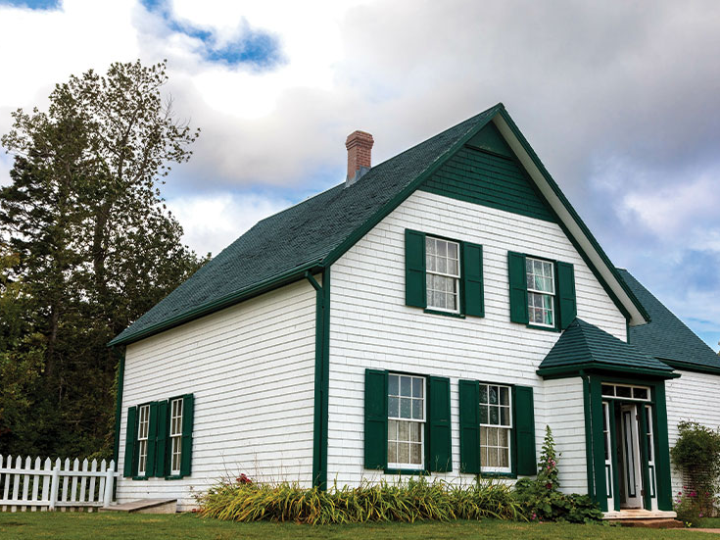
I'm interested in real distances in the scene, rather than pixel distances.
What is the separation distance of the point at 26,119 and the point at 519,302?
26590 millimetres

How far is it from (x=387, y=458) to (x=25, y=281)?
24823 mm

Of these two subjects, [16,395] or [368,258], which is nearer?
[368,258]

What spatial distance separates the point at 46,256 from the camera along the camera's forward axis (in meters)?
35.1

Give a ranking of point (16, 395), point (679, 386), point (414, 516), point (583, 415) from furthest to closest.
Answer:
point (16, 395)
point (679, 386)
point (583, 415)
point (414, 516)

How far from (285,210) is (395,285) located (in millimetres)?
9231

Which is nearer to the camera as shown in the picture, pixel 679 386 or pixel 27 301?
pixel 679 386

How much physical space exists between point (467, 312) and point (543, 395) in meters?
2.40

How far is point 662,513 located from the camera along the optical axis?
1544cm

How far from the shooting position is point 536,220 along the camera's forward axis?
17.7 meters

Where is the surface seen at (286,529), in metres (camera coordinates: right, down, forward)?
(-1.01, 3.56, 11.21)

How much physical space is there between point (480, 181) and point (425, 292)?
306cm

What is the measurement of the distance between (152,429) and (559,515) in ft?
31.3

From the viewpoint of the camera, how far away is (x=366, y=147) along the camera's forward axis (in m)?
20.8

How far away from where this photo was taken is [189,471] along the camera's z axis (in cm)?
1713

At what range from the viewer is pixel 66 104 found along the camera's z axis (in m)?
35.1

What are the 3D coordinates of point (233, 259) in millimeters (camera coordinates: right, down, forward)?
(-3332, -284, 21580)

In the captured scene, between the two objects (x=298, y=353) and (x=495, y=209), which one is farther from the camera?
(x=495, y=209)

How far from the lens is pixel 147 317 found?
21.7m

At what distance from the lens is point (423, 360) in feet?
49.4

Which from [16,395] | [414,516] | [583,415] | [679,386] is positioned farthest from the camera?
[16,395]

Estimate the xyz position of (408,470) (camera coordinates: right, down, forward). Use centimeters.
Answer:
(86, 351, 1423)

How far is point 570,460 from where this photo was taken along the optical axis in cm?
1541
